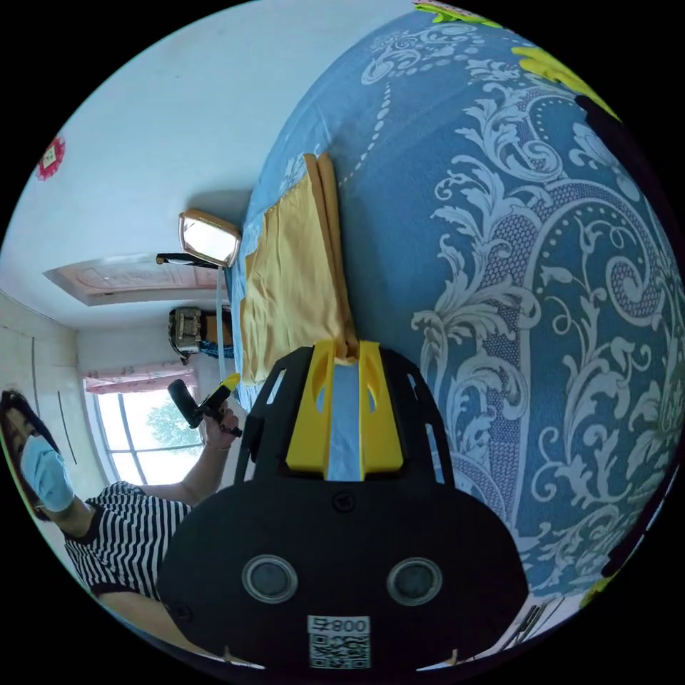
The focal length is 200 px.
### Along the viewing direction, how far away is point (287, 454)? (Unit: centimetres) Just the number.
6.2

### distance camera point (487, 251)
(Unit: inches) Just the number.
3.5

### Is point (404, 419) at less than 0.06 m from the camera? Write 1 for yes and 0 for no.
0

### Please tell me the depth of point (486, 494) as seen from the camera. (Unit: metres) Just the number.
0.086

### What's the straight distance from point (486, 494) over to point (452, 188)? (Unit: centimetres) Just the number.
19.7

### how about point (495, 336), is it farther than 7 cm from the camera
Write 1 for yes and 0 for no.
1

